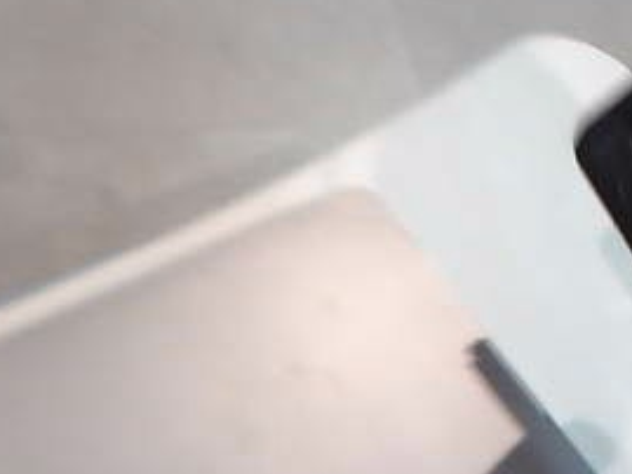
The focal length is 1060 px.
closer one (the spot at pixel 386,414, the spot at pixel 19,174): spot at pixel 386,414
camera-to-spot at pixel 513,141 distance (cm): 53
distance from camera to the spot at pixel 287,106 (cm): 145
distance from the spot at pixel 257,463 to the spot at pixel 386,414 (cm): 6
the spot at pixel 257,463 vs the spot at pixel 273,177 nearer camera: spot at pixel 257,463
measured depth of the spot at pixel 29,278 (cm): 122
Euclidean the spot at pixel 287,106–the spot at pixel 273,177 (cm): 12
